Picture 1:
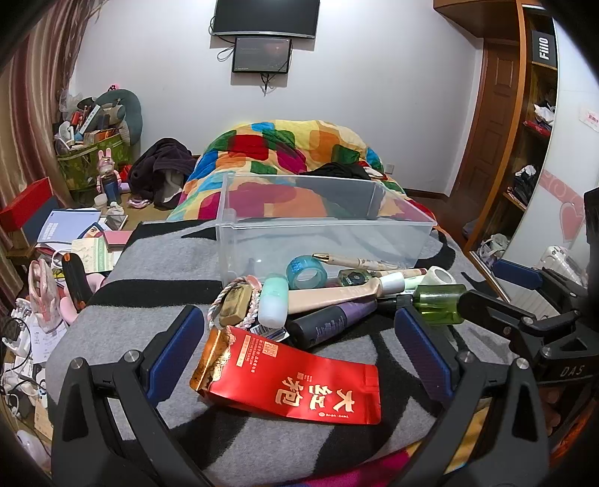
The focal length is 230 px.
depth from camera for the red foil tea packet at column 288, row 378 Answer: 13.8 centimetres
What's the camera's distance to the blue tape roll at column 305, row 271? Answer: 22.1 centimetres
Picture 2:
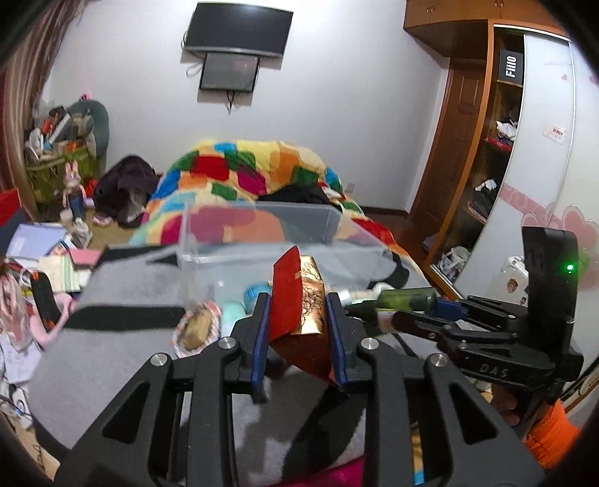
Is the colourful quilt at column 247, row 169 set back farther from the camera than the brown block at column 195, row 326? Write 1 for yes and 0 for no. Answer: 1
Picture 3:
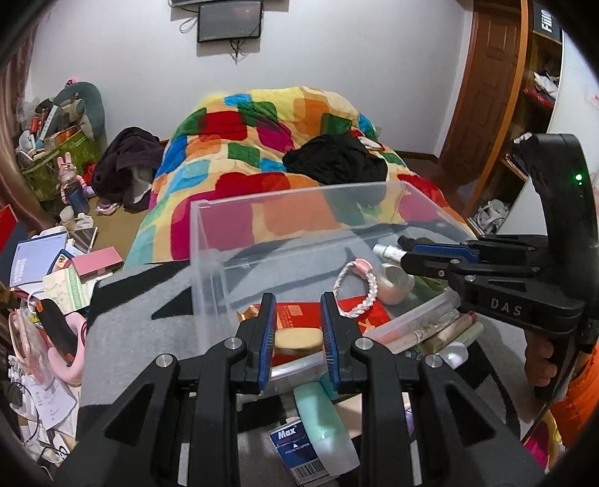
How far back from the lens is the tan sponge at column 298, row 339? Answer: 10.7 centimetres
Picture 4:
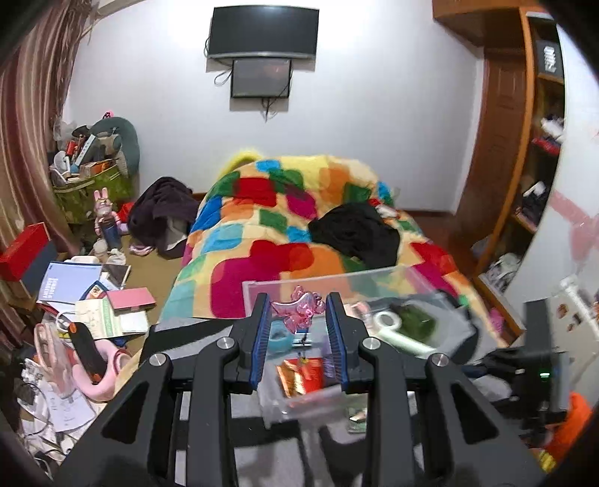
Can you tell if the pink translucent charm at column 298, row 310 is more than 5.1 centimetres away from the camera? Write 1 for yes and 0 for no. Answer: 1
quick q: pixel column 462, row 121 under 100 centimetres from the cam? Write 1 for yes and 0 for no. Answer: 0
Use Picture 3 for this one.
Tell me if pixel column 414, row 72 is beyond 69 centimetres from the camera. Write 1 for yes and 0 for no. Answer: 1
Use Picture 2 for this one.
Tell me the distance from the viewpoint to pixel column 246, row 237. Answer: 38.3 centimetres
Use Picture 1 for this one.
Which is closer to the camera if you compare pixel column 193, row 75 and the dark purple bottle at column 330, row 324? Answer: the dark purple bottle at column 330, row 324
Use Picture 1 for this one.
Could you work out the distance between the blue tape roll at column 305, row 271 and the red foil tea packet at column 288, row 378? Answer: 10.6 centimetres
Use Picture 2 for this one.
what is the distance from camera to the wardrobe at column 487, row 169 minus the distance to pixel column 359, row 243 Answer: 77.2 centimetres
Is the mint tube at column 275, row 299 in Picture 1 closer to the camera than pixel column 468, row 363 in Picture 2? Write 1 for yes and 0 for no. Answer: 0
